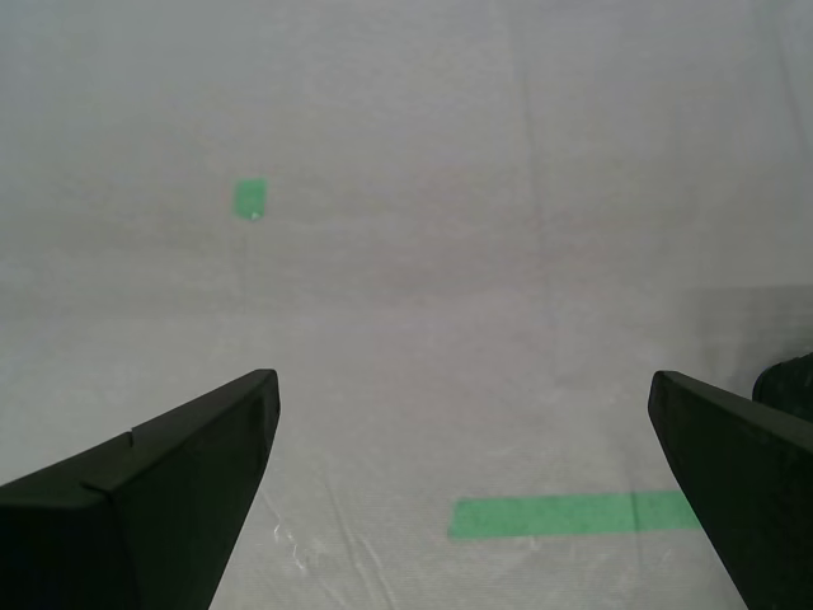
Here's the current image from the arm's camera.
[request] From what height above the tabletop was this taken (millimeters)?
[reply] About 274 millimetres.
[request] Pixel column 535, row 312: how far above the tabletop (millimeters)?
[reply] About 0 millimetres.
